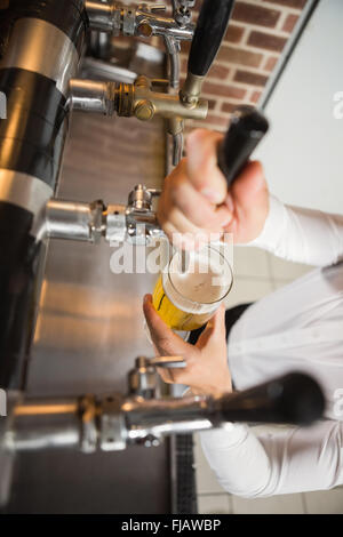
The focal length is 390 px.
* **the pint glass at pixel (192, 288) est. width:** 8 cm
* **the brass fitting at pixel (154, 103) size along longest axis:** 10 cm
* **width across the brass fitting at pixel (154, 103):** 4 cm
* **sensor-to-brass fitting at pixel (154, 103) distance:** 43 cm
